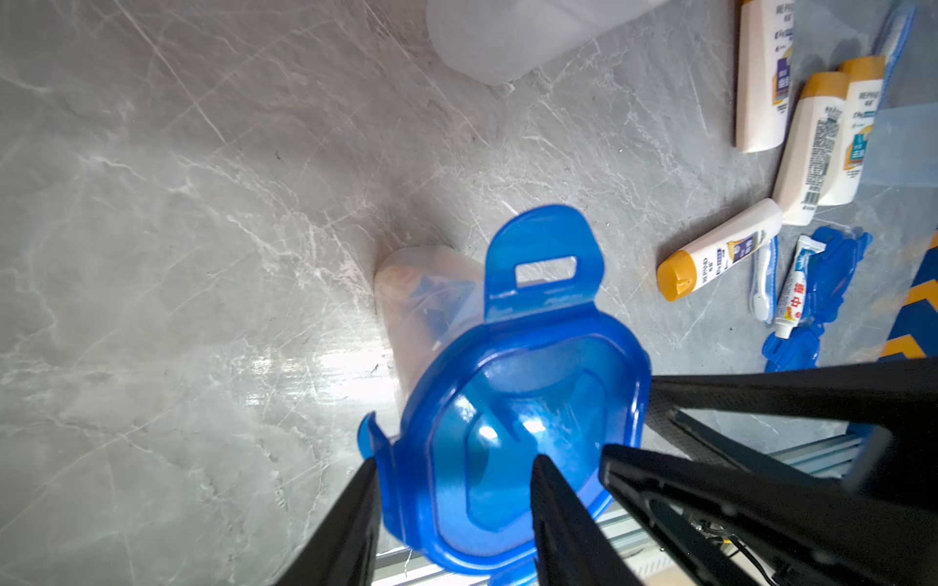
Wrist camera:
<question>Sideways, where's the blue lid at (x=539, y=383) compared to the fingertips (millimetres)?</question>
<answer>21 millimetres to the right</answer>
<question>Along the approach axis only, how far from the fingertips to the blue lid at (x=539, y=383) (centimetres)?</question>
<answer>0.5 centimetres</answer>
